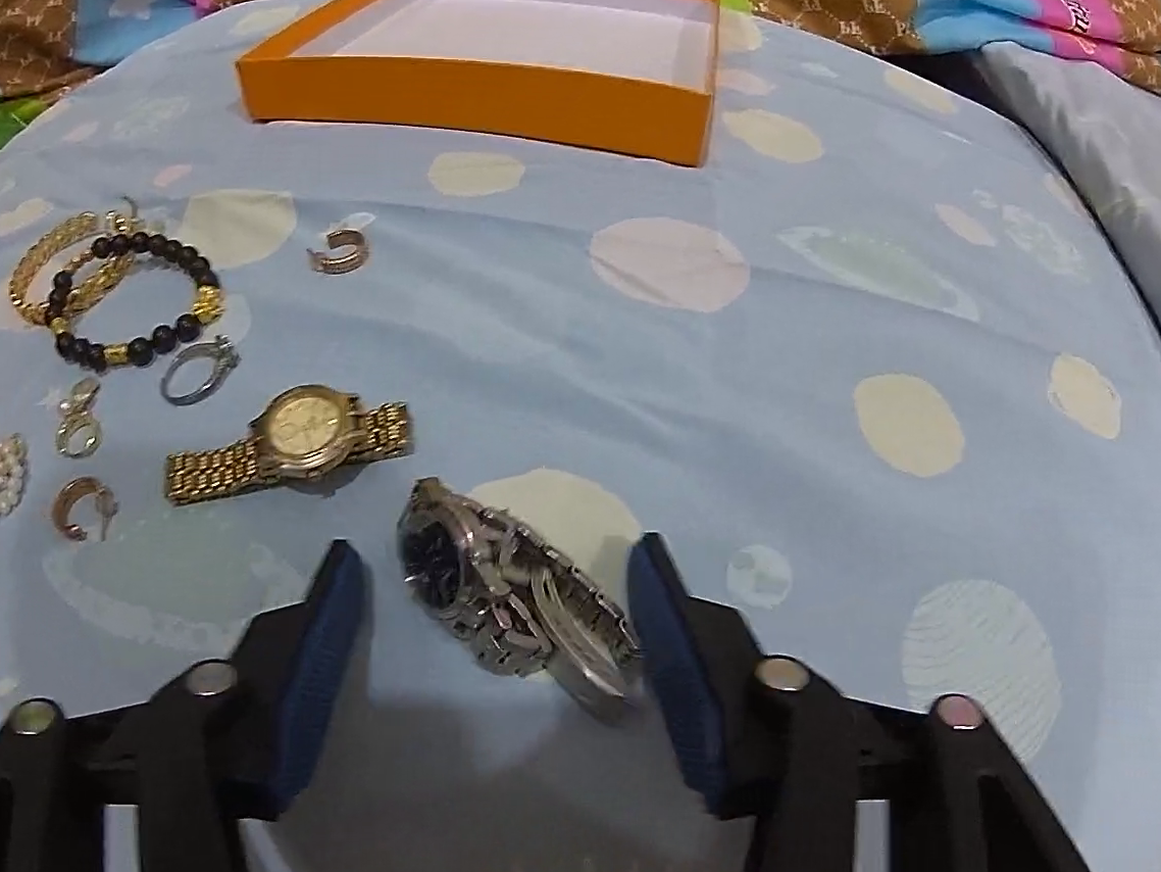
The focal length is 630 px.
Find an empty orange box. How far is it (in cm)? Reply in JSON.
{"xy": [472, 100], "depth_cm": 22.8}
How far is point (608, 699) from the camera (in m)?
0.106
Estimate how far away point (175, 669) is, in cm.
11.3
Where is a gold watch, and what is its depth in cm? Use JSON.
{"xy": [298, 443], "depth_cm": 13.5}
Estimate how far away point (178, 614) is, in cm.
12.1
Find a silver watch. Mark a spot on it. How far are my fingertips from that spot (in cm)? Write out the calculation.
Where the fingertips would meet: pixel (502, 574), depth ≈ 12.9 cm
Silver watch: pixel (503, 592), depth ≈ 10.9 cm
Forward = object depth - fingertip depth = 10.9 - 12.9 = -2.0 cm
Right of the fingertips ≈ 0.0 cm
Down from the fingertips ≈ -0.2 cm
Total distance = sqrt(forward^2 + right^2 + down^2) = sqrt((-2.0)^2 + 0.0^2 + (-0.2)^2) = 2.0 cm
